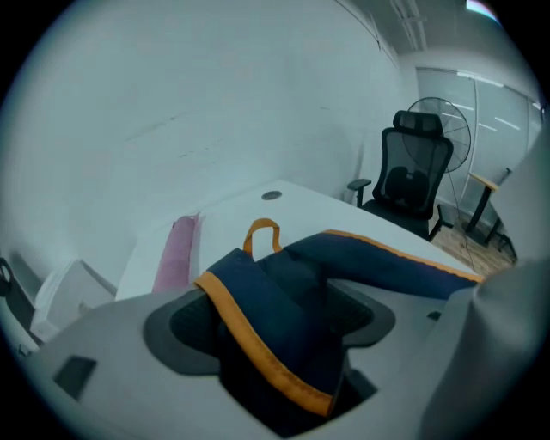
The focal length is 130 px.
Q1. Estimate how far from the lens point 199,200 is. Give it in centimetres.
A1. 39.9 cm

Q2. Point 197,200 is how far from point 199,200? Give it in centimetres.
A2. 0.9 cm

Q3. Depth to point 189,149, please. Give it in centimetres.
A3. 31.8 cm

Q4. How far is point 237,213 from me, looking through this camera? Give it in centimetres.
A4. 34.5 cm

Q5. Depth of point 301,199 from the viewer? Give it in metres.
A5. 0.360 m

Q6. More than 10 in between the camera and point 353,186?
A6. Yes

